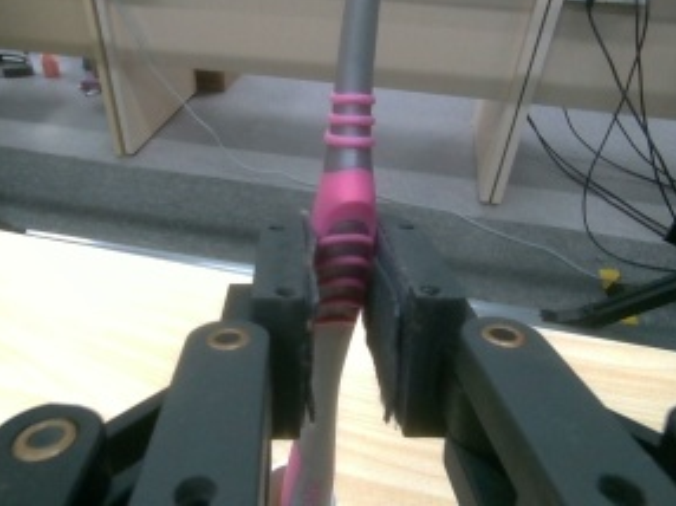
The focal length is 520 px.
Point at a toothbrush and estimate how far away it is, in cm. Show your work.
Position in the image: (343, 218)
Opposite edges: (310, 219), (374, 226)
Apparent size = √((374 - 310)² + (226 - 219)²) = 64 px
Actual size ≈ 1.2 cm
Distance = focal length · actual size / apparent size = 520 · 1.2 / 64 = 9.8 cm
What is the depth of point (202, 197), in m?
1.57
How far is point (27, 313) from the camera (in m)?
0.32
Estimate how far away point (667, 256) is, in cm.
139.8
